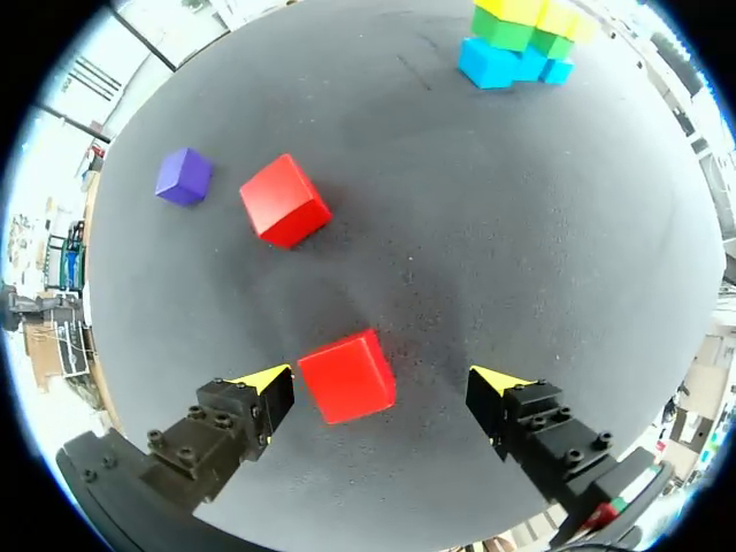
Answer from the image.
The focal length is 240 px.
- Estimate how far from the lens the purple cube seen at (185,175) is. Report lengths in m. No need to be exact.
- Looks like 0.11 m.
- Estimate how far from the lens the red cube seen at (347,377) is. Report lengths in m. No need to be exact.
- Looks like 0.08 m.
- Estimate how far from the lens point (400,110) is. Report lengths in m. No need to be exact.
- Looks like 0.12 m.
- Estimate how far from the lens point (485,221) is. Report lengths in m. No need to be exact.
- Looks like 0.11 m.
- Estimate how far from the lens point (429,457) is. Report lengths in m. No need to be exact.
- Looks like 0.11 m.
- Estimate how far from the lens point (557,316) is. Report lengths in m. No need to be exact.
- Looks like 0.11 m.
